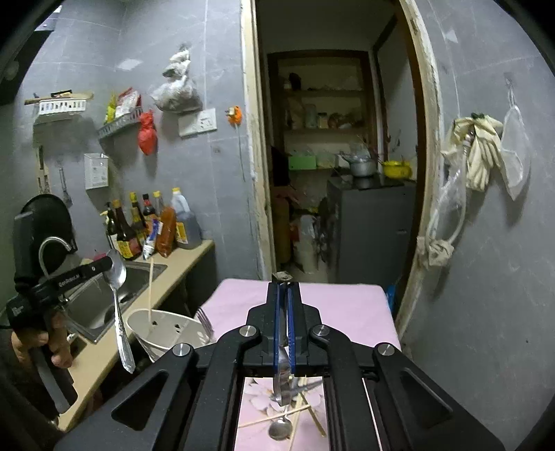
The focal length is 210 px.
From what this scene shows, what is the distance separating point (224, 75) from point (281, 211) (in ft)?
4.064

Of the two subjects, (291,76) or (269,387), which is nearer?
(269,387)

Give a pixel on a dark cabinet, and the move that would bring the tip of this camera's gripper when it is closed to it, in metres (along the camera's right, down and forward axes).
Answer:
(371, 226), offset (0.536, -0.083, 1.033)

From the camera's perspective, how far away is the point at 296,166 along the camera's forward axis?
1851 millimetres

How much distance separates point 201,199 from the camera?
849 millimetres

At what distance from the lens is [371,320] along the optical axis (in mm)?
440

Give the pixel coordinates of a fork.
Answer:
(205, 321)

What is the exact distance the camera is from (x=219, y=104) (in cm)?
68.5

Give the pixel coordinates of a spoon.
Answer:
(280, 428)

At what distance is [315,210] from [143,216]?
57.85 inches

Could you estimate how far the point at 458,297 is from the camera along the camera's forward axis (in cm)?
62.5

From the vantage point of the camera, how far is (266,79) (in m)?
1.627

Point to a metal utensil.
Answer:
(283,385)

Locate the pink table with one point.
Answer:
[340,309]

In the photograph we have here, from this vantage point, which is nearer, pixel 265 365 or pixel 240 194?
pixel 265 365

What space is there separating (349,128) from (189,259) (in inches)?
70.73

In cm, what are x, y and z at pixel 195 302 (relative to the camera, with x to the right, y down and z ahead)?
(-46.7, 38.2, 108.8)

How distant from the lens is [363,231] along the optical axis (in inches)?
46.45

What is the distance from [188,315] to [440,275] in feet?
4.162

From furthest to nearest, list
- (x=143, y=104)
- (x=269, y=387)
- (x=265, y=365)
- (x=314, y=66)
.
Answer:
(x=314, y=66) → (x=143, y=104) → (x=269, y=387) → (x=265, y=365)

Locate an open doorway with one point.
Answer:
(333, 173)

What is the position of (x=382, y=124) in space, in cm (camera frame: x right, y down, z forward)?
(92.0, -97.1, 155.8)

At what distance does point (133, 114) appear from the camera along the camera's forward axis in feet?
2.151
